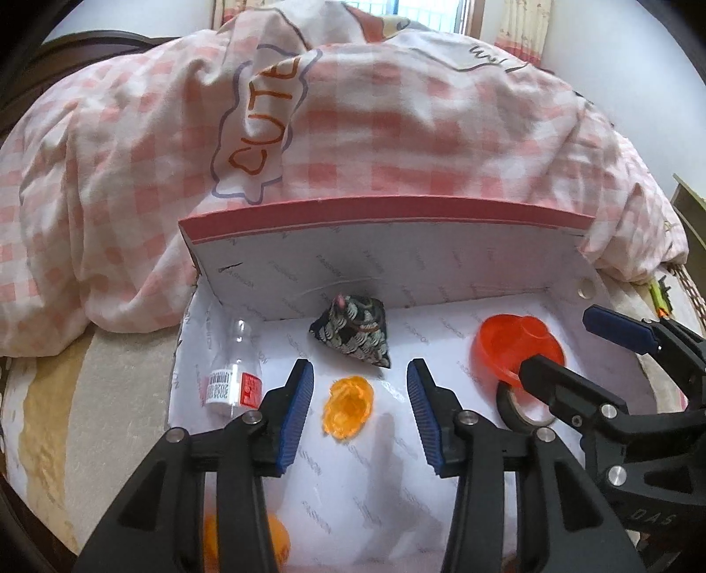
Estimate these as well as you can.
- the surface at (562, 241)/the surface at (519, 303) closer to camera: the surface at (562, 241)
- farther from viewpoint the surface at (269, 448) vs the surface at (459, 376): the surface at (459, 376)
- the surface at (573, 239) depth (from camera): 0.155 m
- distance camera to the surface at (212, 91): 0.109 m
- the surface at (207, 300) z-depth: 0.139 m
- the surface at (459, 376) to the surface at (519, 303) straight line: 0.093 m
